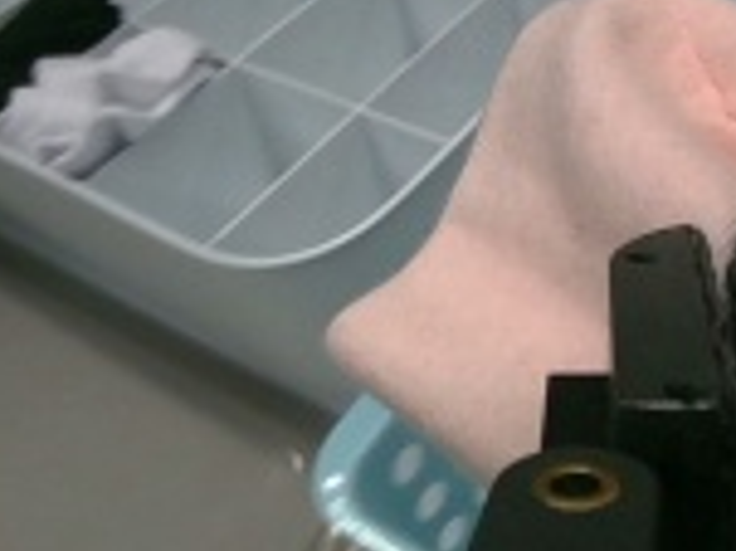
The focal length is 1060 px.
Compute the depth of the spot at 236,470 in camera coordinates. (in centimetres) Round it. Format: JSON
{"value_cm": 34}
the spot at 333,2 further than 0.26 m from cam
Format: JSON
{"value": true}
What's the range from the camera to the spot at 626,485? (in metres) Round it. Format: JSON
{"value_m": 0.07}
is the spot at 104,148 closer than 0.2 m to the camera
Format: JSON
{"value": false}
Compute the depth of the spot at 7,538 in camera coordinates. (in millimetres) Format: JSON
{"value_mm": 352}
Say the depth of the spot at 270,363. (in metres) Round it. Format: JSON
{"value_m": 0.34}
